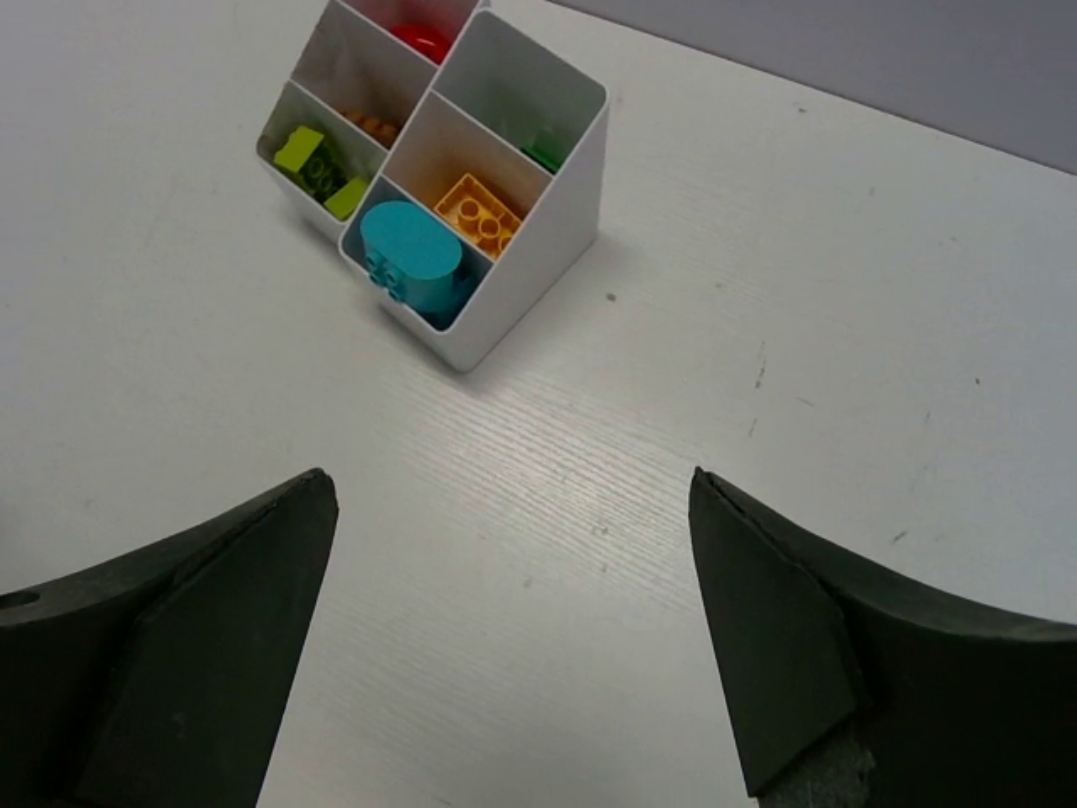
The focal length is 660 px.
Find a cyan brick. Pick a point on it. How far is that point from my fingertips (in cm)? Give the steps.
Where the fingertips would meet: pixel (511, 487), depth ≈ 14.9 cm
Cyan brick: pixel (409, 249), depth ≈ 36.2 cm
Forward = object depth - fingertip depth = 36.2 - 14.9 = 21.3 cm
Right of the fingertips ≈ -6.5 cm
Down from the fingertips ≈ -10.7 cm
Distance = sqrt(forward^2 + right^2 + down^2) = sqrt(21.3^2 + (-6.5)^2 + (-10.7)^2) = 24.7 cm
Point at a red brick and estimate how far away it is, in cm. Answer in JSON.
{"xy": [413, 29], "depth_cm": 43.0}
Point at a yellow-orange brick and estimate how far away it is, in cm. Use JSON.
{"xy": [478, 212], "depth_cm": 40.4}
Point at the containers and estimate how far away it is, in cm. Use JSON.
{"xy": [564, 186], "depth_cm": 36.0}
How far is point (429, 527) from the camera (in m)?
0.41
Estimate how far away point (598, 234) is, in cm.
46.3
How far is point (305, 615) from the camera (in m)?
0.13
